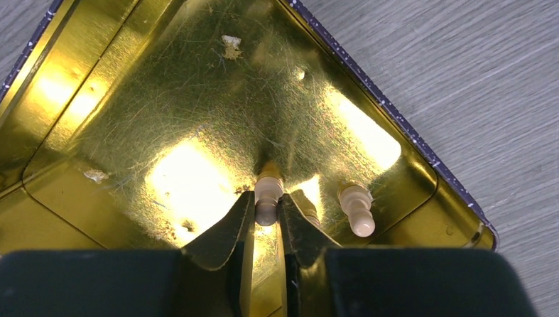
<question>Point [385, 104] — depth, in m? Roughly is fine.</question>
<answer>0.10 metres</answer>
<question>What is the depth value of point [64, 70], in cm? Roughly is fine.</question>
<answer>14 centimetres</answer>
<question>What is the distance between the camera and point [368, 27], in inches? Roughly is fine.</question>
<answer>5 inches</answer>
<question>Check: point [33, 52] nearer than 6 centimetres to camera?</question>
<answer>nope</answer>
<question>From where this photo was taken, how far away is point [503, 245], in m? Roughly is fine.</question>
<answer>0.18 metres</answer>
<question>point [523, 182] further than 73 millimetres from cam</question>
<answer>yep</answer>
